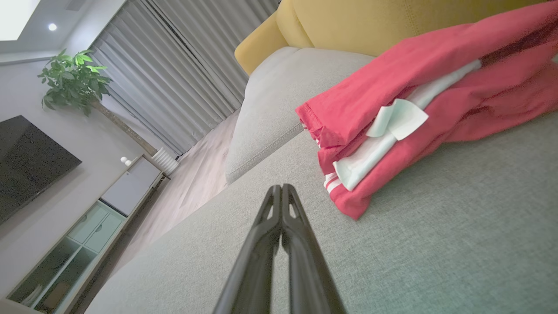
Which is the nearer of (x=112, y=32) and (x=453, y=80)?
(x=453, y=80)

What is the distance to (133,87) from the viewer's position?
3.42 meters

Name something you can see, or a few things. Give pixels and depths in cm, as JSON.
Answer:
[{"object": "plant", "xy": [74, 78], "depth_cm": 248.2}]

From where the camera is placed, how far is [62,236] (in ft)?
5.42

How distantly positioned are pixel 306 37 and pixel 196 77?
2.57 m

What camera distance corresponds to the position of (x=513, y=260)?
0.352 ft

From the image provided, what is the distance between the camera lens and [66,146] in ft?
7.83

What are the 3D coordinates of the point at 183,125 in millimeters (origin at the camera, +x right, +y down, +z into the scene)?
(-1695, -864, 3792)

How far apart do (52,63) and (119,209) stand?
205.4cm

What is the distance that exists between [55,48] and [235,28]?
2668 mm

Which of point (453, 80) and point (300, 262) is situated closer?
point (300, 262)

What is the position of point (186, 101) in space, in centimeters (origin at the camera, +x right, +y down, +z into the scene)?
(-155.8, -122.4, 359.3)

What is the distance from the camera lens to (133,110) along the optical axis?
3.59 metres

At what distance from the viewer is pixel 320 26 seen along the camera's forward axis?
97.1cm

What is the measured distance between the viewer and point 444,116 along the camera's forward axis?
0.15 metres

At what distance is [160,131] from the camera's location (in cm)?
381.6

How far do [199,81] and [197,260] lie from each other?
373.5cm
